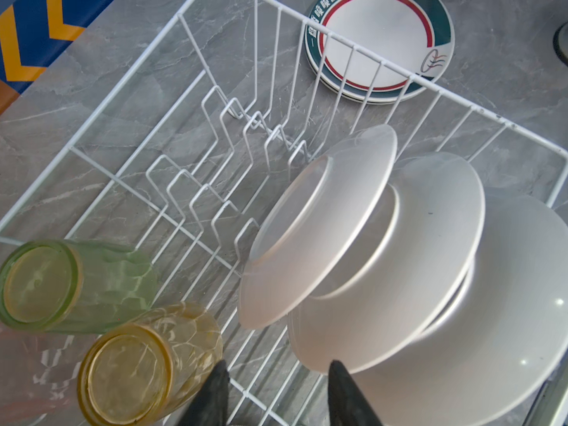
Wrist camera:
Q1. Is the plate at (462,375) found on the right side of the jaws from the camera's view? Yes or no?
A1. yes

Q2. how far ahead of the gripper tips is the plate at (462,375) along its axis
In millimeters, please.
A2. 24

Q3. sideways + vertical offset from gripper axis to the dish rack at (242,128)
In millimeters, please.
A3. left 42, up 45

Q4. Robot, how far forward along the approach axis is the dish rack from your fingertips, in millimeters?
A4. 292

